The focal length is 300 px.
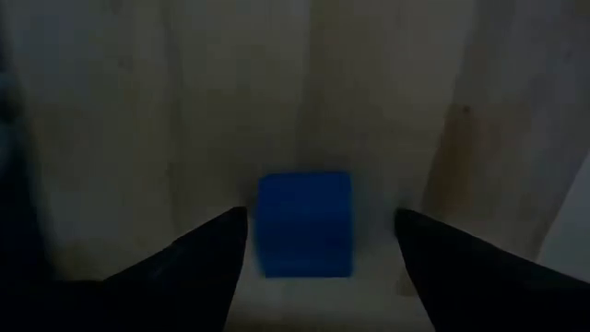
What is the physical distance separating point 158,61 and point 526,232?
14.2cm

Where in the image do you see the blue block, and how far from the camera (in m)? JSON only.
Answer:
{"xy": [304, 222], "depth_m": 0.094}

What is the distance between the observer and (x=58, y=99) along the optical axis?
0.11 meters

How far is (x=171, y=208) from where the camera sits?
0.398ft

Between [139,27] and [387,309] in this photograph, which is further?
[387,309]

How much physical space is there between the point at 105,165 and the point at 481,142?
0.14 m

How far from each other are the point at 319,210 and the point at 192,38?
6.8cm

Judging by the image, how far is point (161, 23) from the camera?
0.10 m

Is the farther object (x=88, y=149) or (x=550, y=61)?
(x=88, y=149)

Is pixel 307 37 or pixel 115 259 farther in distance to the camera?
pixel 115 259

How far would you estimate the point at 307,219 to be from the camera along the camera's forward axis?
0.09 m

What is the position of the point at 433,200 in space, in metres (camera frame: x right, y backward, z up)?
(0.049, -0.107, -0.012)

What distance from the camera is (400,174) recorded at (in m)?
0.10

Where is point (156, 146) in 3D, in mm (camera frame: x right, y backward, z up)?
(-53, -112, 8)

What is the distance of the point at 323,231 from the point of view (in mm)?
94

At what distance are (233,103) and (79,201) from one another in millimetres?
82

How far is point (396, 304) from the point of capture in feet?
0.41

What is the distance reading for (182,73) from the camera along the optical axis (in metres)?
0.10
